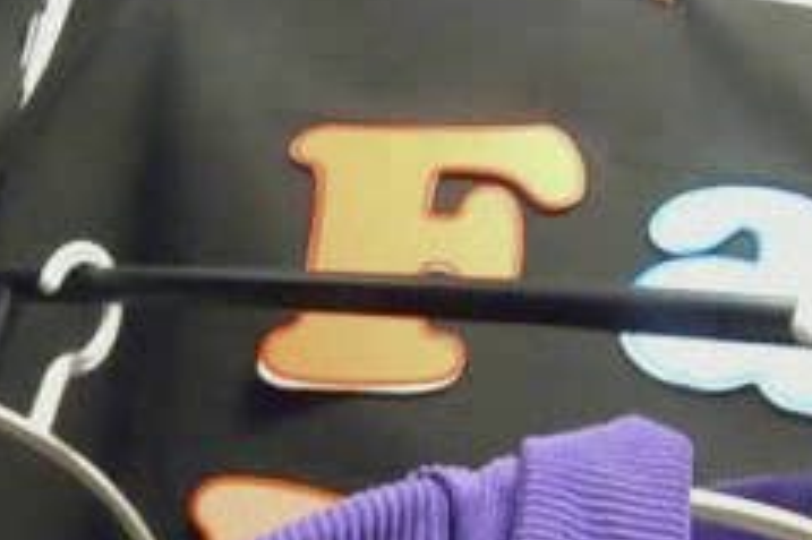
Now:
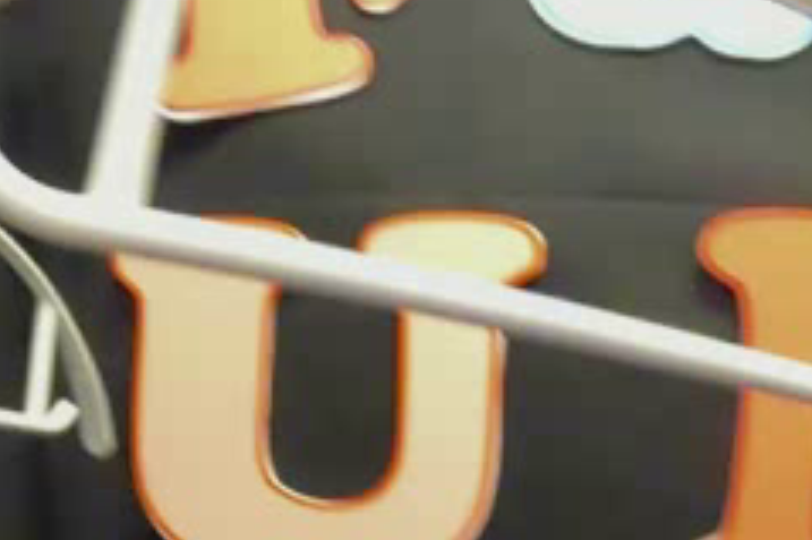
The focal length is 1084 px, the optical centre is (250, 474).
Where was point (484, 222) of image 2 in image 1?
hidden
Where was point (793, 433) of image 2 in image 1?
out of view
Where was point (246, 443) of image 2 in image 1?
out of view
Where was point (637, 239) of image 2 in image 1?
out of view
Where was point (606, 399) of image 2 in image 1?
out of view
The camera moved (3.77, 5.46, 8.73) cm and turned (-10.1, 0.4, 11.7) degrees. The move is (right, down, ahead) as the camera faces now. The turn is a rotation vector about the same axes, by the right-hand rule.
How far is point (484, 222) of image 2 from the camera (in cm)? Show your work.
In image 1: hidden, so can't triangulate
Estimated depth ≈ 72.4 cm
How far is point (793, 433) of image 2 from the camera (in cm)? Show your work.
In image 1: out of view, so can't triangulate
Estimated depth ≈ 64.6 cm
